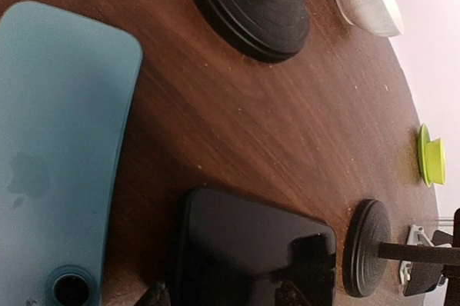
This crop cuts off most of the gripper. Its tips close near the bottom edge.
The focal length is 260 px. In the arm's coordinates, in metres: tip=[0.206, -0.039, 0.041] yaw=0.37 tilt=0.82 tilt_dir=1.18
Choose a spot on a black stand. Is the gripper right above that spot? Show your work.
Black stand: pixel (254, 6)
Spot straight below the gripper: (191, 277)
Error right in the image: about 0.035 m
Error up in the image: about 0.157 m
Image right, in the arm's axes = (cos(yaw), sin(yaw)) = (cos(0.37), sin(0.37)) = (0.932, 0.362)
Image up, in the arm's axes = (-sin(yaw), cos(yaw)) = (-0.362, 0.932)
Move = error right * image right + error up * image up = 0.035 * (0.932, 0.362) + 0.157 * (-0.362, 0.932) = (-0.024, 0.159) m
Goal = tip + move = (0.206, -0.039) + (-0.024, 0.159) = (0.182, 0.120) m
Length of the move = sqrt((-0.024)^2 + 0.159^2) = 0.161 m
Lined up (within 0.02 m)? 0.161 >= 0.02, so no
